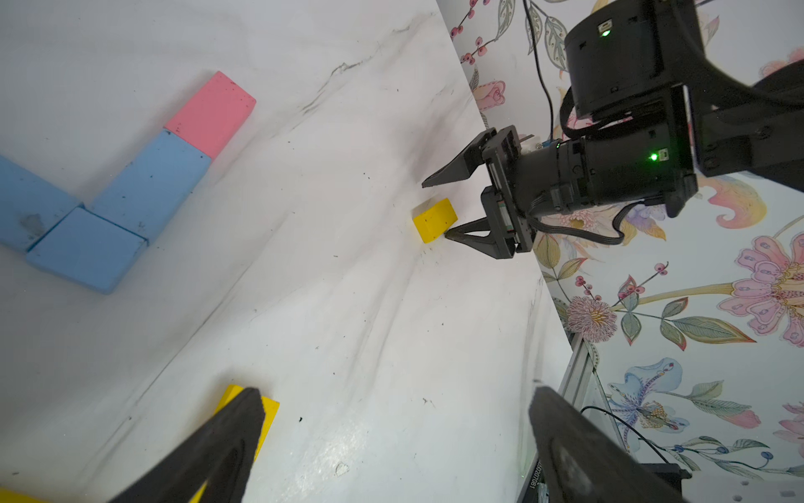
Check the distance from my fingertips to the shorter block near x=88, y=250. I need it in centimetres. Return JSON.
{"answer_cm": 16.2}

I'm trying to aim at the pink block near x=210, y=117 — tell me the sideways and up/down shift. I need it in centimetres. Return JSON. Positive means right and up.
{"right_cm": -12.5, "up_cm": 7.4}

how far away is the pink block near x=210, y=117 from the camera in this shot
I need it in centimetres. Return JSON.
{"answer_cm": 18.8}

